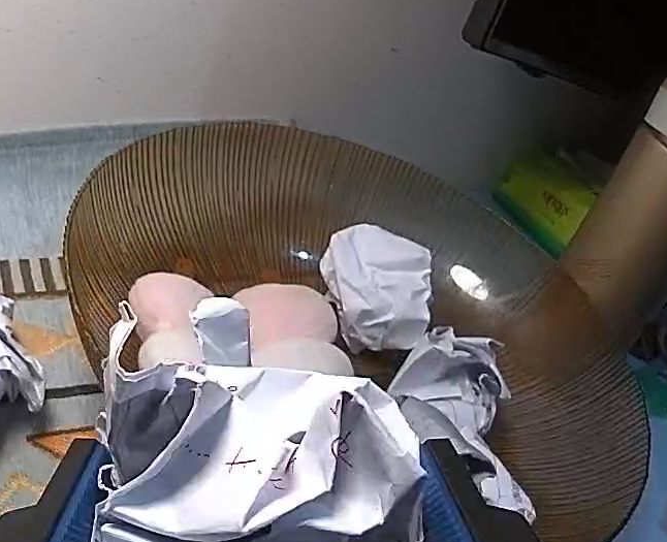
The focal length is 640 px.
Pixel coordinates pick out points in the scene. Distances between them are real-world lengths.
**Question:** how far the spot at pixel (278,213) from the spot at pixel (29,160)
**Answer:** My estimate is 15.0cm.

**Question:** In this picture, how far from the camera is the spot at pixel (278,213)?
**Answer:** The spot at pixel (278,213) sits about 35.4cm away.

**Question:** What's the camera's distance to the spot at pixel (591,229)?
**Answer:** Approximately 33.6cm.

**Question:** Please report the distance between the lens and the spot at pixel (641,215).
**Answer:** Roughly 30.8cm.

**Question:** Would you say the spot at pixel (29,160) is behind the spot at pixel (52,388), depth-wise, from the camera's view? Answer yes or no.
**Answer:** yes

**Question:** what is distance between the spot at pixel (591,229) and the spot at pixel (641,215)
**Answer:** Best guess: 3.4cm.

**Question:** Is the spot at pixel (370,194) out past 20cm from the camera? Answer yes or no.
**Answer:** yes

